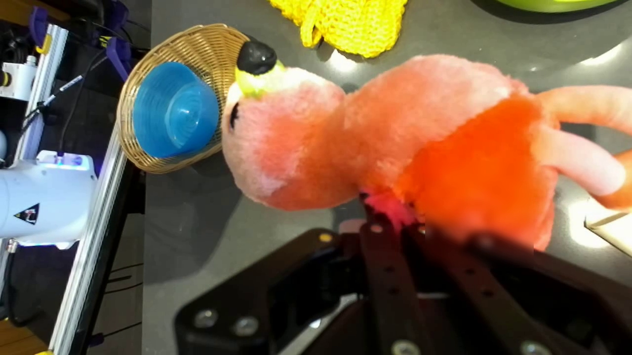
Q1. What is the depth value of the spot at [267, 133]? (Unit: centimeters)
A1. 16.6 cm

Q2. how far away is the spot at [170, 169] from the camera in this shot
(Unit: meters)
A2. 0.452 m

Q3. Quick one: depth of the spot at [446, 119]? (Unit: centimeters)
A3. 13.7 cm

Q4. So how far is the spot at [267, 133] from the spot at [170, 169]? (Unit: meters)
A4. 0.328 m

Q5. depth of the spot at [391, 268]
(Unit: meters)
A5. 0.098 m

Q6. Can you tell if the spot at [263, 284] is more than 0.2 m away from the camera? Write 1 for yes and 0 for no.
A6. 0

